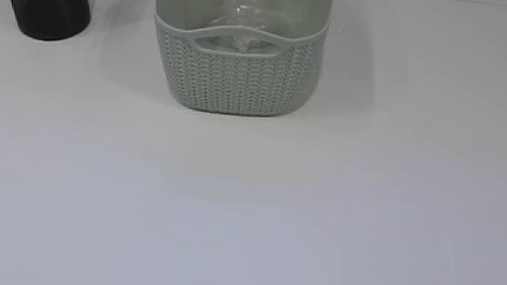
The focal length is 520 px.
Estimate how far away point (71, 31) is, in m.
0.567
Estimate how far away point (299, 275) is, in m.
0.387
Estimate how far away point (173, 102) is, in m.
0.503
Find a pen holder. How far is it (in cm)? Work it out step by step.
Location: (46, 6)
Edges: (14, 10), (88, 10)
Span in the image = 88 − 14 = 74 px
True span ≈ 7.6 cm
Distance from the camera = focal length × true span ÷ span in the image = 520 × 7.6 ÷ 74 = 53.4 cm
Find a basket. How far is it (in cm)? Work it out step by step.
Location: (239, 82)
Edges: (159, 48), (323, 48)
Span in the image = 323 − 159 = 164 px
True span ≈ 13.8 cm
Distance from the camera = focal length × true span ÷ span in the image = 520 × 13.8 ÷ 164 = 43.8 cm
